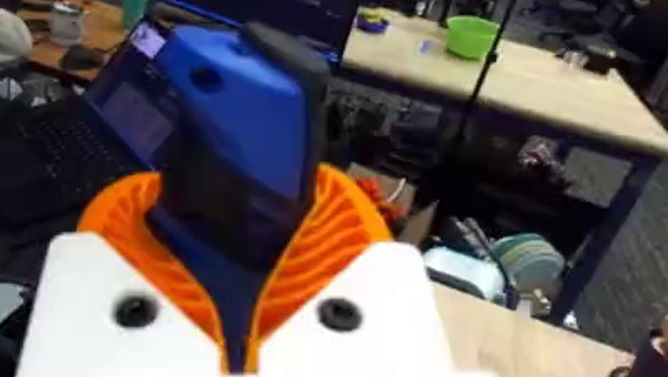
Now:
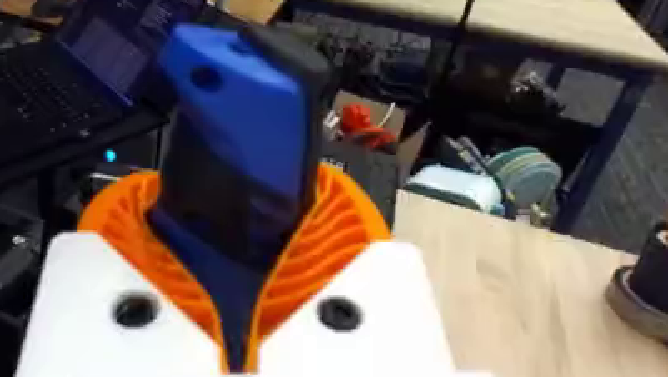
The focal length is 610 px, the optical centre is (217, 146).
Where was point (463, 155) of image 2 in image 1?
[469, 238]
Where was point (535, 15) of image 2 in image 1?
[545, 93]
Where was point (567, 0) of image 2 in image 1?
[577, 79]
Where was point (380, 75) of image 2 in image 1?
[391, 137]
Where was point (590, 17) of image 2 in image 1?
[599, 97]
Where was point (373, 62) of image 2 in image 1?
[385, 123]
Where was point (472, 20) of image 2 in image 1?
[483, 93]
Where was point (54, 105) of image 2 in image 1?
[80, 166]
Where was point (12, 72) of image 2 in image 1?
[43, 129]
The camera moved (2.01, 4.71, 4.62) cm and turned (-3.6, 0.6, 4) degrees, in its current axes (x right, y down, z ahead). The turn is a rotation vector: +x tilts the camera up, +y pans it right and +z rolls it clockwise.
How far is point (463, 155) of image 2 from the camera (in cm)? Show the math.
In image 1: (469, 238)
Lens distortion: small
Without the rotation = (469, 238) rotated by (3.6, -0.6, -4) degrees = (464, 182)
Parallax in y = 182 − 155 = 27 px
Pixels from centre = 182 − 146 = 36 px
Depth = (focal length × move down − pixels from centre × move ahead) / parallax = (610 × 4.71 − 36 × 4.62) / 27 = (2873.1 − 166.32) / 27 = 2706.78 / 27 = 100.3 cm
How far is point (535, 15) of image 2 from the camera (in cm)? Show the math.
In image 1: (545, 93)
Lens distortion: small
Without the rotation = (545, 93) rotated by (3.6, -0.6, -4) degrees = (534, 32)
Parallax in y = 32 − 15 = 17 px
Pixels from centre = 32 − 146 = -114 px
Depth = (focal length × move down − pixels from centre × move ahead) / parallax = (610 × 4.71 − (-114) × 4.62) / 17 = (2873.1 − (-526.68)) / 17 = 3399.78 / 17 = 200.0 cm
